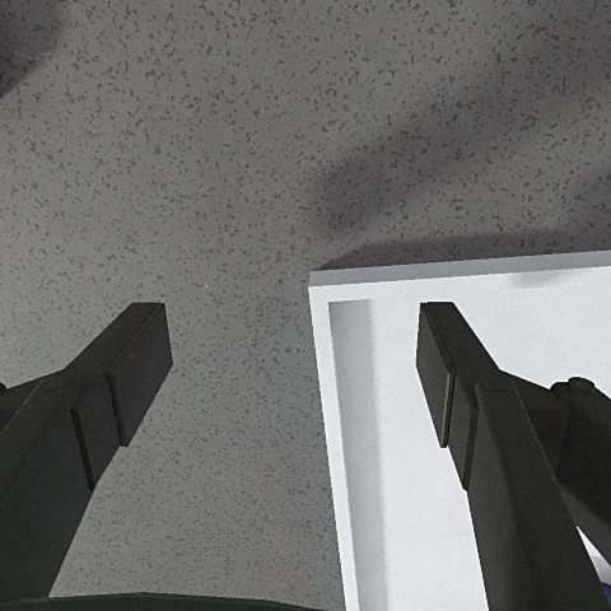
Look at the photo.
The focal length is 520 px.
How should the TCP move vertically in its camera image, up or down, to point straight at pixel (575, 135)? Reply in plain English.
Move up in the image.
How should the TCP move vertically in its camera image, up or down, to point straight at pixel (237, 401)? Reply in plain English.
Move down in the image.
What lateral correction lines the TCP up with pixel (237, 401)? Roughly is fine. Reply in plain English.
Estimate: 2 centimeters to the left.
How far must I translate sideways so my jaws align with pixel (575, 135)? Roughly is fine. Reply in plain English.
About 8 centimeters to the right.
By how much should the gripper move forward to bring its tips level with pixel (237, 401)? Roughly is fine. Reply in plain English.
About 3 centimeters along the axis.
